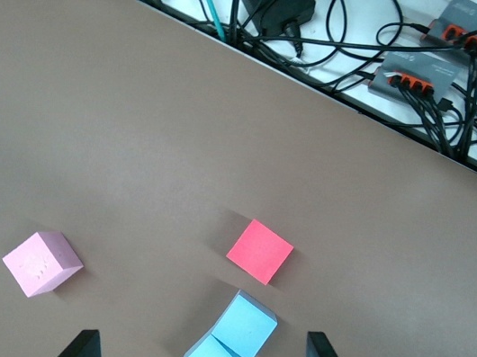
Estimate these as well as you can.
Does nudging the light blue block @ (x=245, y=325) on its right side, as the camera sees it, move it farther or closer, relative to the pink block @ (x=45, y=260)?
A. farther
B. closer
B
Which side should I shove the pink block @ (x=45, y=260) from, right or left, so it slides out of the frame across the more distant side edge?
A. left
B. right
A
